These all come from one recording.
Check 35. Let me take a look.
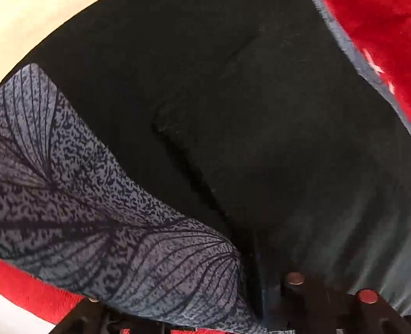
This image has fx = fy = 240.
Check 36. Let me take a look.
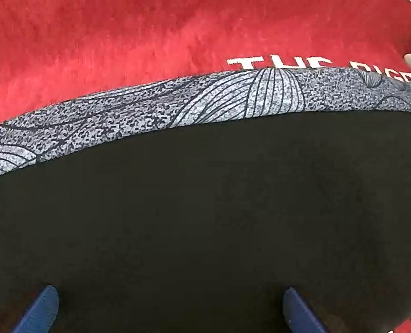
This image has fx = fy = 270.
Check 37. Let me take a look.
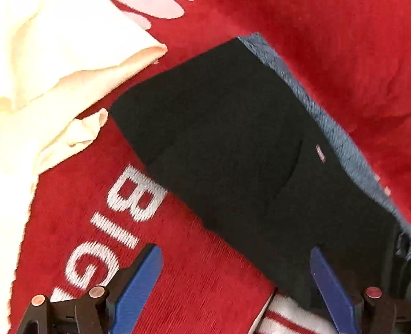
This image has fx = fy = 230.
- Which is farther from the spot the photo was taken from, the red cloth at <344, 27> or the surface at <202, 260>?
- the red cloth at <344, 27>
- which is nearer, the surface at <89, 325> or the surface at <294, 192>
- the surface at <89, 325>
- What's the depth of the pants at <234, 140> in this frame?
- 0.163 meters
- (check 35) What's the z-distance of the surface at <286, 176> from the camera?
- 0.145 meters
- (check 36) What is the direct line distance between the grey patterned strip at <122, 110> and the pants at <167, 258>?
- 0.084 meters
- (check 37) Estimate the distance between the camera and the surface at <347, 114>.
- 0.275 meters
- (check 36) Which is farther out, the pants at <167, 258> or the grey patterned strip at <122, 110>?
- the grey patterned strip
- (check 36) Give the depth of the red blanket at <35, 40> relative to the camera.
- 0.174 meters
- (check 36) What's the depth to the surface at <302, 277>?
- 0.116 meters
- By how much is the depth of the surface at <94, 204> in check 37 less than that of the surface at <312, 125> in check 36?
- 0.030 meters
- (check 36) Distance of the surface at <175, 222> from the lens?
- 0.125 meters
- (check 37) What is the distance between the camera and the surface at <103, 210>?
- 0.126 meters
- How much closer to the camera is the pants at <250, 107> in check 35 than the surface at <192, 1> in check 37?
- 0.099 meters
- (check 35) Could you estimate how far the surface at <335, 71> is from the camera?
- 0.209 meters
